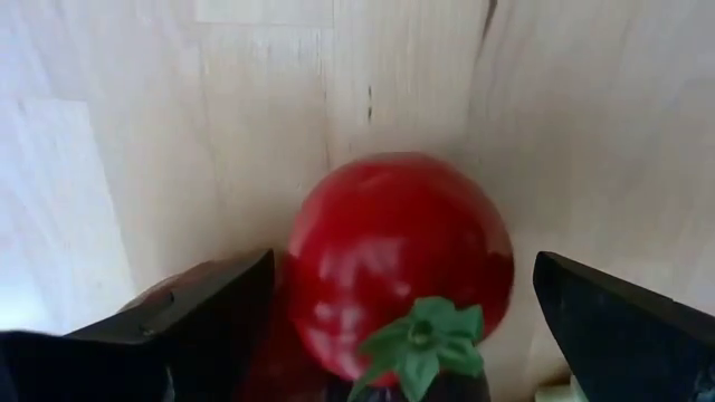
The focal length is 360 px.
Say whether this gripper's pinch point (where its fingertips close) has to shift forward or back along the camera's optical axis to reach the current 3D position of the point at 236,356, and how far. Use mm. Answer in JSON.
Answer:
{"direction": "back", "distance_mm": 22}

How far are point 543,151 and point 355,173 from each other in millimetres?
77

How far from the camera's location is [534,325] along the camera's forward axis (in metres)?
0.167

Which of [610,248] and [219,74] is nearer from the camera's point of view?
[219,74]

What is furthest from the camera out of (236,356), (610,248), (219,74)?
(610,248)

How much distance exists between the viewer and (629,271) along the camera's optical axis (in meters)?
0.154

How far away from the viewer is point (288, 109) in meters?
0.134

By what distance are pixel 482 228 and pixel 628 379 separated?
0.146 feet

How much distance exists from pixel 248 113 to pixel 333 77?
1.36 inches

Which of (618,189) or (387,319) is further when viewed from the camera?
(618,189)

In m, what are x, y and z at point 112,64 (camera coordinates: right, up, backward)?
(-0.090, 0.051, -0.129)

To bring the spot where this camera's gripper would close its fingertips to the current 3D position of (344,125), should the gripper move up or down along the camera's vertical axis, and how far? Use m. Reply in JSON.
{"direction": "up", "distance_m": 0.049}

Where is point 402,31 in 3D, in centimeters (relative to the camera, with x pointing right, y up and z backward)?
(1.4, 5.8, -12.1)

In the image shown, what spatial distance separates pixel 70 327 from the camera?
0.599 feet

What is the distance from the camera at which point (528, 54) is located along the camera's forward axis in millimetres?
122

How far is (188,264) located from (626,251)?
0.191 m

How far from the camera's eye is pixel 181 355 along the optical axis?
6.4 cm

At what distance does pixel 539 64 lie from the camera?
123mm

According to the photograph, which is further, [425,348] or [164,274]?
[164,274]

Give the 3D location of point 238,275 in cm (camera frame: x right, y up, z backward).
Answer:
(-2.9, -1.7, -8.6)

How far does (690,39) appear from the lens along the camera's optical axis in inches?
4.66

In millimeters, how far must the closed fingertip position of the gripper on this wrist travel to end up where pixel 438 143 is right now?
53

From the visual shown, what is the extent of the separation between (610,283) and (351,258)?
0.064m

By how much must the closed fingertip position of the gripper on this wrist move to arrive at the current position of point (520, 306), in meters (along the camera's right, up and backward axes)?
(0.062, -0.027, -0.054)

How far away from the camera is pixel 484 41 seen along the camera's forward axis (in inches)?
4.78

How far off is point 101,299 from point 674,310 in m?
0.217

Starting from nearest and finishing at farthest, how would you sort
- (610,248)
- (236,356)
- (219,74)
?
(236,356), (219,74), (610,248)
